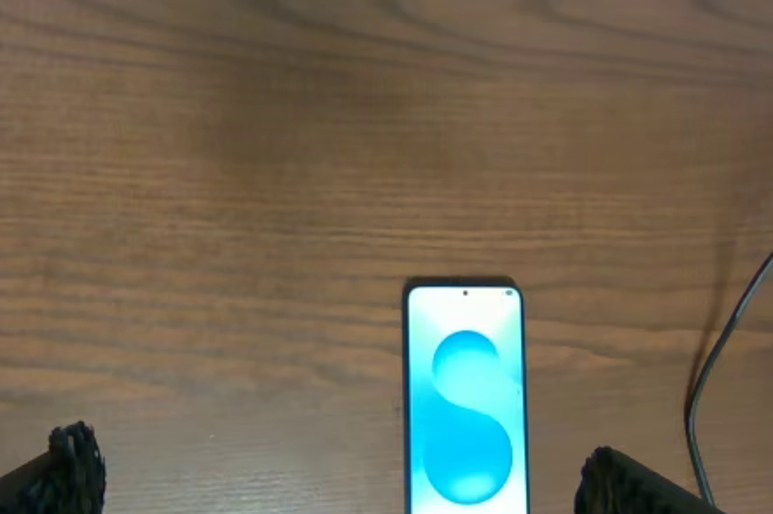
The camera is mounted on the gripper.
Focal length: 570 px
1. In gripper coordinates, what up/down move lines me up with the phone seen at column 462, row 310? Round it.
Down by 9 centimeters
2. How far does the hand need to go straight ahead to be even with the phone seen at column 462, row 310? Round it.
About 23 centimeters
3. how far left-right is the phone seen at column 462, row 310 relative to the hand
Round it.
Right by 7 centimeters
